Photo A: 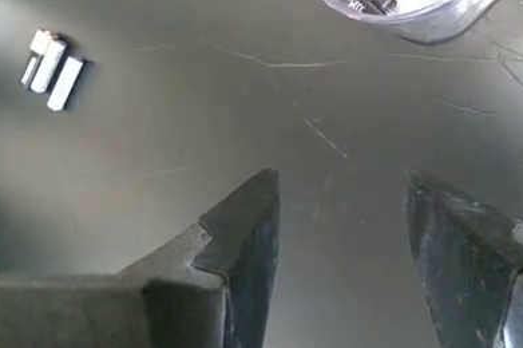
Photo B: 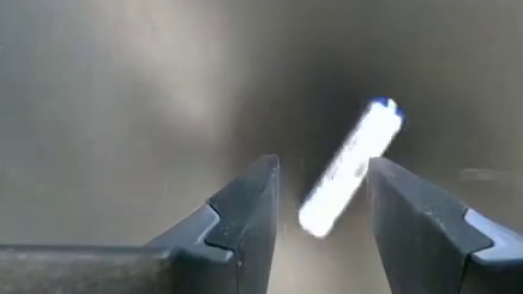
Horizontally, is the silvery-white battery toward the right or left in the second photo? Right.
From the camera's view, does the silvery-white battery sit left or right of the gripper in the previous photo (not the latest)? Left.
